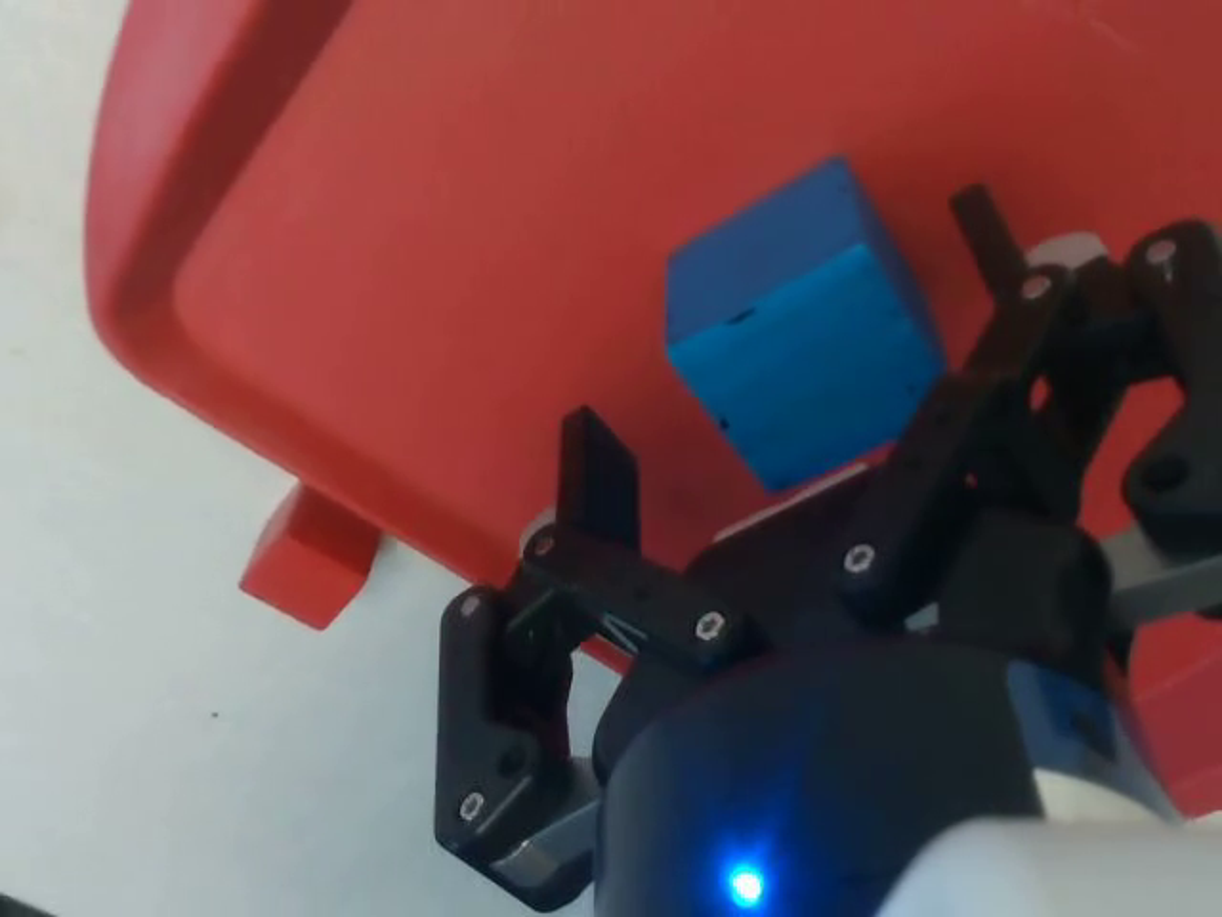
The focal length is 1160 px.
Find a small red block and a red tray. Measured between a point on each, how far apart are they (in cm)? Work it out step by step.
Small red block: pixel (306, 560), depth ≈ 32.9 cm
Red tray: pixel (440, 211), depth ≈ 28.9 cm
Difference across the image ≈ 10.0 cm
Depth difference = 32.9 - 28.9 = 4.0 cm
Distance = √(difference across the image² + depth difference²) = √(10.0² + 4.0²) = 10.8 cm
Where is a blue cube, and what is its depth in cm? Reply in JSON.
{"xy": [800, 350], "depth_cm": 23.5}
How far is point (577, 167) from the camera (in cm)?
28.0
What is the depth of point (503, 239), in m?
0.293
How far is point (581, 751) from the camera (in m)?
0.420
